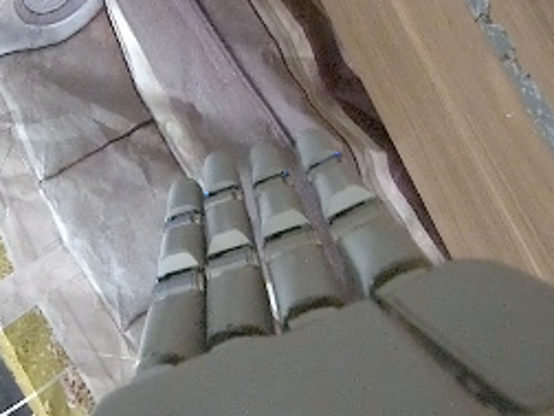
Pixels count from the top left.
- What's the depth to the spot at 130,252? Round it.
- Somewhere near 20 in.
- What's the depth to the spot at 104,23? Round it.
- Somewhere near 23 in.
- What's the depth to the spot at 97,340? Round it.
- Somewhere near 20 in.
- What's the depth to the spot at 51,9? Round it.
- Somewhere near 23 in.
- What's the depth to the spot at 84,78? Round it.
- Somewhere near 23 in.
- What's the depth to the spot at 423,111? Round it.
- Somewhere near 17 in.
